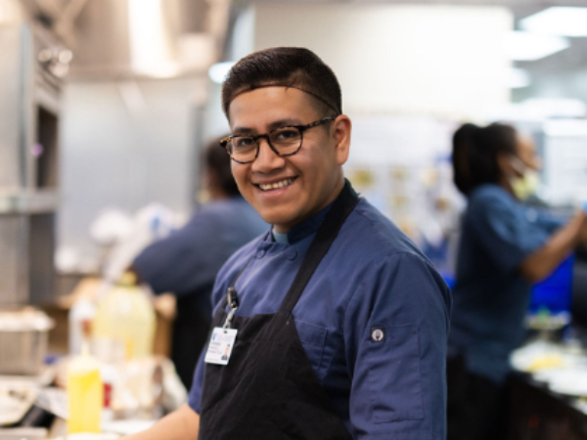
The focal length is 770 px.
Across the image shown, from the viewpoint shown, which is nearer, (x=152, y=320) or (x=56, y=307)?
(x=152, y=320)

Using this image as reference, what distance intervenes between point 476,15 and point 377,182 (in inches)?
51.2

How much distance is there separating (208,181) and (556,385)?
173 cm

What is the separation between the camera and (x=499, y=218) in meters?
3.24

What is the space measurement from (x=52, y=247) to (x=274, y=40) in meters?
2.14

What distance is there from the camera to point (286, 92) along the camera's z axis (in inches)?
52.7

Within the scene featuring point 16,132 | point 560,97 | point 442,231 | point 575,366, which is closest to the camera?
point 16,132

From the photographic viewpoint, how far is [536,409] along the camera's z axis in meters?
3.32

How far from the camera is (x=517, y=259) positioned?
3.19m

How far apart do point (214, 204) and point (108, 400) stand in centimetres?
117

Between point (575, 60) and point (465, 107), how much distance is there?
4.01 meters

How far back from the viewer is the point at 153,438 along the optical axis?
156cm

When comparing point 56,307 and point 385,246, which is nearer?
point 385,246

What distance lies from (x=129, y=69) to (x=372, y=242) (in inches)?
145

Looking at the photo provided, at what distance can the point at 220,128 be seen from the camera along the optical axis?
25.2ft

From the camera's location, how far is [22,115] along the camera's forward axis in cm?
280

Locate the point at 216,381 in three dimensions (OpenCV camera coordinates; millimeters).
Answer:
(-139, 293, 1390)

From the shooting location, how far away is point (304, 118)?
134 centimetres

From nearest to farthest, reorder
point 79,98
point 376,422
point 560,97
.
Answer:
1. point 376,422
2. point 79,98
3. point 560,97

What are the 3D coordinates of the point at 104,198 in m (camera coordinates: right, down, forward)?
(-1.40, -0.16, 5.67)

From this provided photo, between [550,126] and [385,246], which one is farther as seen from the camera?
[550,126]

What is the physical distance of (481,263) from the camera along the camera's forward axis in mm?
3333

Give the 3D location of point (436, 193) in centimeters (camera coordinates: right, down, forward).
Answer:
(89, -17, 481)
